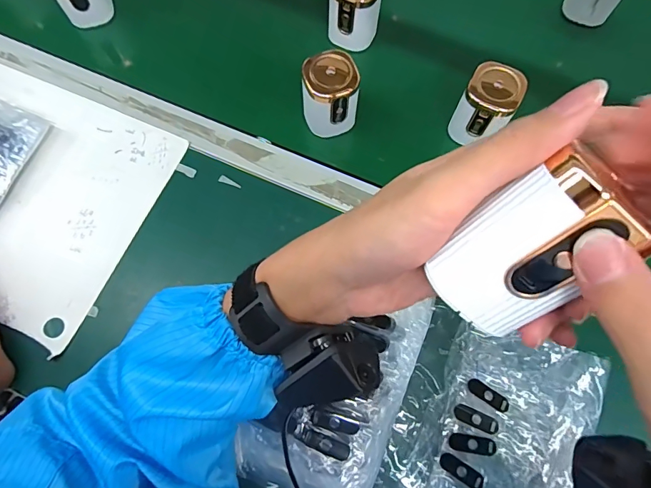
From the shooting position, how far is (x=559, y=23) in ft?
1.847

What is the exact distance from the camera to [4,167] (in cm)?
43.9

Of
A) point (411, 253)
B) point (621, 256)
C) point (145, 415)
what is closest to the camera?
point (621, 256)

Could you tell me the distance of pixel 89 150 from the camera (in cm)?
46.6

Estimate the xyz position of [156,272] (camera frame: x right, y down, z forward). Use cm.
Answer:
(-17.7, 3.0, 43.9)

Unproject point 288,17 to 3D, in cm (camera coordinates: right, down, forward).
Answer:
(-7.5, -46.1, 87.6)

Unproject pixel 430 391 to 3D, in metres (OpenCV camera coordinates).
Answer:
(0.097, 0.136, 0.384)

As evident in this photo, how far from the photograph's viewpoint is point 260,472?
0.358m

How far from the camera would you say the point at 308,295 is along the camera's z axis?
0.719 ft

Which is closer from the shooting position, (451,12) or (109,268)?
(109,268)

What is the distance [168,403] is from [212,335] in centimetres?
4.8

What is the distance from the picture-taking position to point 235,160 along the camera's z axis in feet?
1.524

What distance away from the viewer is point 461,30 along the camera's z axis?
638 mm

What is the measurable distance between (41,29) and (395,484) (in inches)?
30.94

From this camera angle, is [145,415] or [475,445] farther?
[475,445]

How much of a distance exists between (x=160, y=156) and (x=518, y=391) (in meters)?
0.440

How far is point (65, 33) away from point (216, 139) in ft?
1.268

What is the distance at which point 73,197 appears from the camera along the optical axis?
452 millimetres

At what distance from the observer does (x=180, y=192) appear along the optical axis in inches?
18.12

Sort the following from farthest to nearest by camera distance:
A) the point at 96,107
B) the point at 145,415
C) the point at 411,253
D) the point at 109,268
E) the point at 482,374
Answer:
the point at 96,107 > the point at 109,268 > the point at 482,374 > the point at 145,415 > the point at 411,253

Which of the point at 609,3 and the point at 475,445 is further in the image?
the point at 609,3

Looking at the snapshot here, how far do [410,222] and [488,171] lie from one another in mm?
35

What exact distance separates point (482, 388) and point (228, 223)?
30.2cm
